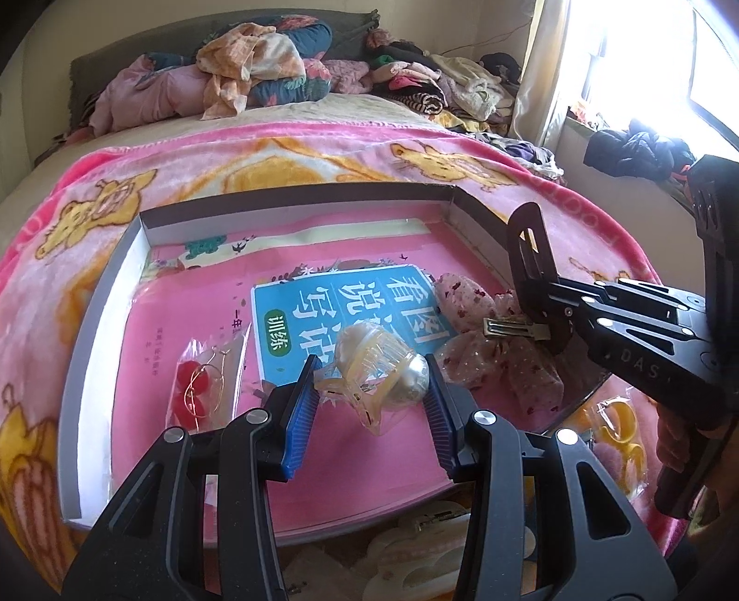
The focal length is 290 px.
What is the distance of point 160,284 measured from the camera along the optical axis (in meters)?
0.169

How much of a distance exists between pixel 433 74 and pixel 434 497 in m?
1.757

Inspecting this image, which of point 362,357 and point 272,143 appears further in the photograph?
point 272,143

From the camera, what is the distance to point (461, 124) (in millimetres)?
1330

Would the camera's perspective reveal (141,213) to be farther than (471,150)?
No

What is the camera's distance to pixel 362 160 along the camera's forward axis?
15.63 inches

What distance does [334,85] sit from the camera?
116.4 cm

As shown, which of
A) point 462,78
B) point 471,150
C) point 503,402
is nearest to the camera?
point 503,402

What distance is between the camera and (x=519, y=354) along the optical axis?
0.138 meters

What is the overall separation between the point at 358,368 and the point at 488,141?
1612mm

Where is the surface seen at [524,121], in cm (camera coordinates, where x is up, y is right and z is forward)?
(109.3, 95.8, 131.3)

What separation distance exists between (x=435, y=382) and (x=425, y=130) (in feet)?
2.193

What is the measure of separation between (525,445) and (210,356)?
5.15 inches

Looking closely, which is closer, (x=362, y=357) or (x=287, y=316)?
(x=362, y=357)

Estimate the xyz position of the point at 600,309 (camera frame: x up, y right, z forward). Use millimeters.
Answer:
(-5, 114, 107)

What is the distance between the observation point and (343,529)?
0.066 metres

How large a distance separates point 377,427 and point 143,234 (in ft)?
0.752

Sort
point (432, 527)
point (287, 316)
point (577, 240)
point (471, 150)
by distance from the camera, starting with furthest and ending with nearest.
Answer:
point (471, 150) → point (577, 240) → point (287, 316) → point (432, 527)

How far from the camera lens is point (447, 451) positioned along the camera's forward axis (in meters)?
0.071

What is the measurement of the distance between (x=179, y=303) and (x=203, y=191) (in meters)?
0.188

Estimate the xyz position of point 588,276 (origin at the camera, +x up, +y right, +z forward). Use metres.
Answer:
(0.026, 0.253, 0.260)

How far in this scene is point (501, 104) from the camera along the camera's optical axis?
1268mm

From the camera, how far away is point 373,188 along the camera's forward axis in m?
0.244
